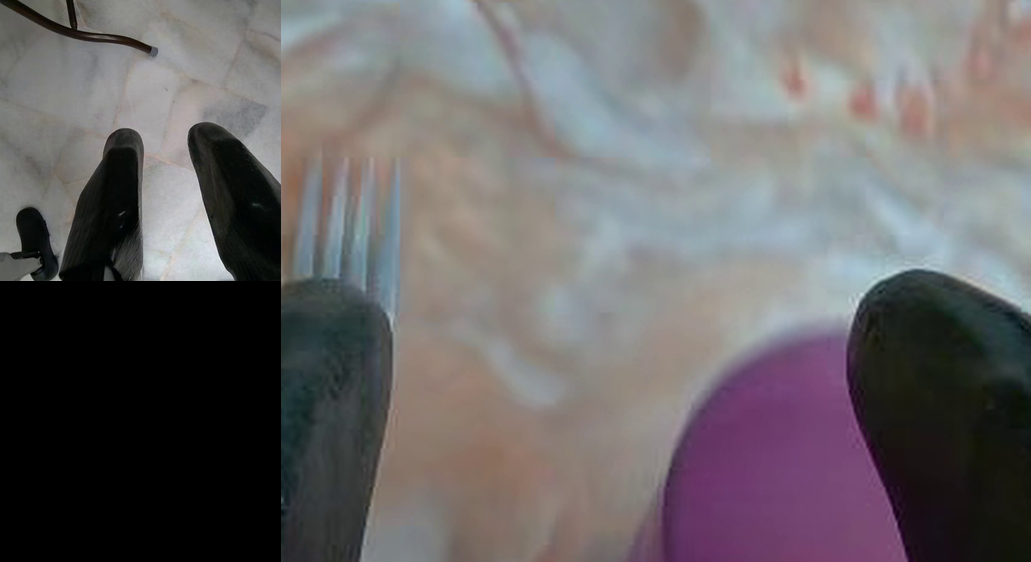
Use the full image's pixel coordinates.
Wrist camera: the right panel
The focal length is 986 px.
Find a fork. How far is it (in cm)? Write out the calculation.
Pixel: (352, 219)
Edge pixels: (297, 233), (398, 242)
Size in the image = sqrt((398 - 297)^2 + (242 - 233)^2) = 101 px
Actual size ≈ 2.4 cm
Depth = focal length * actual size / size in the image = 986 * 2.4 / 101 = 23.4 cm
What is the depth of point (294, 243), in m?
0.234
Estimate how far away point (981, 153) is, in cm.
31.6
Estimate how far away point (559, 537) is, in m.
0.204
